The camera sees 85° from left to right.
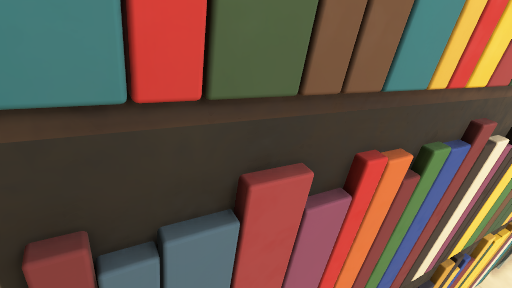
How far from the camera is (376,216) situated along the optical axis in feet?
1.307

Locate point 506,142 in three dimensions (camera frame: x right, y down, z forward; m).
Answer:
(0.472, -0.003, 0.531)

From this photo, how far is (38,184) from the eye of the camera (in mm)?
173

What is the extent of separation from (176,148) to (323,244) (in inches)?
9.55

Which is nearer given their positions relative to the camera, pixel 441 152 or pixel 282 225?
pixel 282 225

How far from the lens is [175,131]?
0.662ft

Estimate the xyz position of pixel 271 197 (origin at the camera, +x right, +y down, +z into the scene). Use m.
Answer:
(0.014, 0.049, 0.260)

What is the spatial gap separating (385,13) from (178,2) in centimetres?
16.2

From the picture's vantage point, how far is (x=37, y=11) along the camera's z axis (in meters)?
0.120

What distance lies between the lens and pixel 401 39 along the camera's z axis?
0.247m

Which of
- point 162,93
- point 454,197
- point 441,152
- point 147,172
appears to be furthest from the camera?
point 454,197

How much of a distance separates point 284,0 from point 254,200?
159 mm

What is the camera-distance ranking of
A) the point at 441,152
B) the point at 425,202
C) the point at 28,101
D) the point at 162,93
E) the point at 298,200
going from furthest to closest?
the point at 425,202, the point at 441,152, the point at 298,200, the point at 162,93, the point at 28,101

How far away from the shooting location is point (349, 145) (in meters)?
0.317

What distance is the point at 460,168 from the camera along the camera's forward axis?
475 mm

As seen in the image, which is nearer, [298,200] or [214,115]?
[214,115]

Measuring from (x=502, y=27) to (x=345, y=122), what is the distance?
21.7 cm

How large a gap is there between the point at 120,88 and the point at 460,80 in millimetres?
362

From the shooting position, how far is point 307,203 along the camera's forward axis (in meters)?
0.314

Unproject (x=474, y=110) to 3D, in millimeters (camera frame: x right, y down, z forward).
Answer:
(340, -52, 439)

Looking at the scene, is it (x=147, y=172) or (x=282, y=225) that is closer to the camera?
(x=147, y=172)

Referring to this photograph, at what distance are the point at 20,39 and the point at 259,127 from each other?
0.160 metres

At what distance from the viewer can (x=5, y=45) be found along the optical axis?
0.395 ft
